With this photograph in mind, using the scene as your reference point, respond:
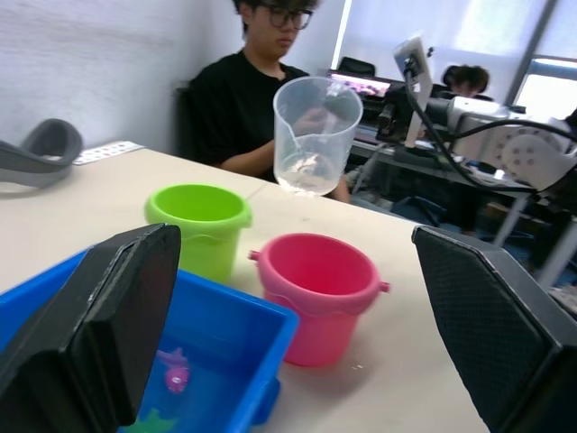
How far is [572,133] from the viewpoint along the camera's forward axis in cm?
30.3

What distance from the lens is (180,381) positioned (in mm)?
256

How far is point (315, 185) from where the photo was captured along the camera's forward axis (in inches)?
15.25

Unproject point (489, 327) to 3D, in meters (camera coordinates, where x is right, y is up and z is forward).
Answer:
(0.039, -0.022, 0.067)

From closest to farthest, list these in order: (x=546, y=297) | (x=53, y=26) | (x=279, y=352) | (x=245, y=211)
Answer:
(x=546, y=297), (x=279, y=352), (x=245, y=211), (x=53, y=26)

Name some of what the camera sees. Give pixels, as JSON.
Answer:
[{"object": "person", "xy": [261, 82]}]

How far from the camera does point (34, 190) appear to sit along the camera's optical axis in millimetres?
531

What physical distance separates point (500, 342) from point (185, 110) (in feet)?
3.368

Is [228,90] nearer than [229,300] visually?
No

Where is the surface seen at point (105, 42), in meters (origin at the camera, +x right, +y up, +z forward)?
(-0.372, 0.350, 0.711)

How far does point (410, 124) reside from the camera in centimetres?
35.7

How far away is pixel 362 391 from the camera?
0.955 ft

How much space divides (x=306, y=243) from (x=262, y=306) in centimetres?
10.4

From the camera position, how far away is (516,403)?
6.2 centimetres

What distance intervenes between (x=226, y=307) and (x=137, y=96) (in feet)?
2.373

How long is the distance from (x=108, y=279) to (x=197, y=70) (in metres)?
1.056

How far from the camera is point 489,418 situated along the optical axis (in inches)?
2.70
